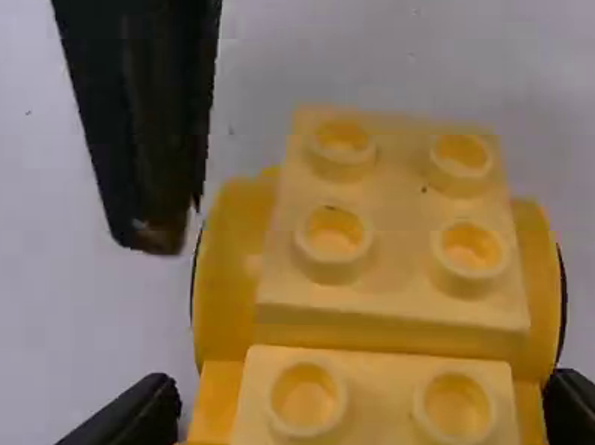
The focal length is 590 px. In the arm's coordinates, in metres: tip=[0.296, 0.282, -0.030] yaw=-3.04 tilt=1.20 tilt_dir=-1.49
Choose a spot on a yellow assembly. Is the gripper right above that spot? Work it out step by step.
Yellow assembly: at (391, 228)
Going straight down, the gripper lands at: (364, 405)
Offset right in the picture: about 0.002 m
Offset up in the picture: about 0.008 m
Picture right, in the arm's axes = (cos(yaw), sin(yaw)) = (cos(-3.04), sin(-3.04)) = (-0.995, -0.101)
Picture up, in the arm's axes = (-sin(yaw), cos(yaw)) = (0.101, -0.995)
Move = offset right * picture right + offset up * picture up = 0.002 * (-0.995, -0.101) + 0.008 * (0.101, -0.995) = (-0.001, -0.008) m
New position = tip + move = (0.296, 0.282) + (-0.001, -0.008) = (0.295, 0.274) m
Distance to move = sqrt((-0.001)^2 + (-0.008)^2) = 0.008 m
Lined up (within 0.02 m)? 0.008 < 0.02, so yes
